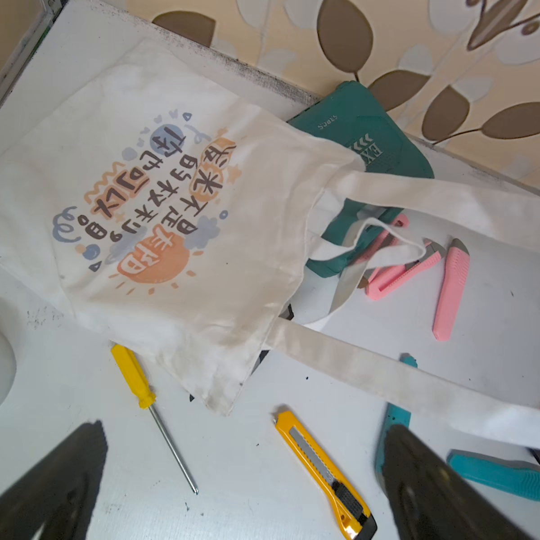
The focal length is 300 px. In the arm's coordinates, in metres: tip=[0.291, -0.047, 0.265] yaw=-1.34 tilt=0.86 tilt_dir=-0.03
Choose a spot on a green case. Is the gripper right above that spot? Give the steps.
Green case: pixel (348, 119)
Spot straight below the gripper: (177, 402)
Offset right in the image: about 0.210 m
Offset up in the image: about 0.351 m
Image right, in the arm's axes = (cos(yaw), sin(yaw)) = (cos(-1.34), sin(-1.34)) = (0.229, -0.973)
Image up, in the arm's axes = (-sin(yaw), cos(yaw)) = (0.973, 0.229)
Move = offset right * image right + offset up * image up = 0.210 * (0.229, -0.973) + 0.351 * (0.973, 0.229) = (0.390, -0.124) m
Target = tip + move = (0.291, -0.047) + (0.390, -0.124) = (0.681, -0.171) m
Length of the move = sqrt(0.390^2 + (-0.124)^2) = 0.409 m
Lined up (within 0.02 m)? 0.409 >= 0.02, so no
